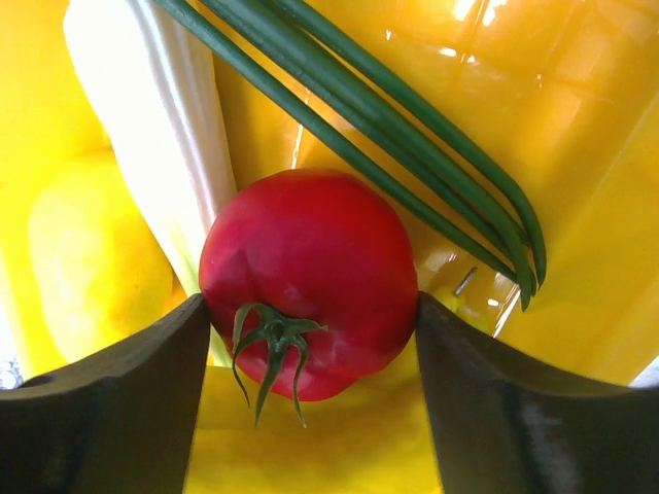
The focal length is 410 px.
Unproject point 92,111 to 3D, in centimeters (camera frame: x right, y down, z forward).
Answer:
(-10.7, -6.1, 17.8)

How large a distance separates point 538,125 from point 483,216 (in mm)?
34

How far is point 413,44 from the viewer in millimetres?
132

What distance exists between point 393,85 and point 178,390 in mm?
102

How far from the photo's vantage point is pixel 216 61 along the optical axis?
14.7cm

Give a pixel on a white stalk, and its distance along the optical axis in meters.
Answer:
[154,124], 0.136 meters

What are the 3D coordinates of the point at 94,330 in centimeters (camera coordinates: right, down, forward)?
(-11.5, 4.0, 19.4)

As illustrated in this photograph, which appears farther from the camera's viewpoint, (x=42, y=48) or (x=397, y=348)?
(x=42, y=48)

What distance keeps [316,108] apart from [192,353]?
10.3cm

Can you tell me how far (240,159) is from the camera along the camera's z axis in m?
0.175

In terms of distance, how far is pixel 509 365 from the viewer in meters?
0.080

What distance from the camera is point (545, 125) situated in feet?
0.423

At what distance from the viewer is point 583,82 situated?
0.120m

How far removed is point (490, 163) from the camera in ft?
0.438

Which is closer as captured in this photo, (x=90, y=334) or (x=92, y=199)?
(x=92, y=199)

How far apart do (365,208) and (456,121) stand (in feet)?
0.161

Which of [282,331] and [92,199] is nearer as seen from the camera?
[282,331]

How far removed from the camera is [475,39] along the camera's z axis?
0.411 feet

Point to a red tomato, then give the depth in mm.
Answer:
[309,278], 114 mm
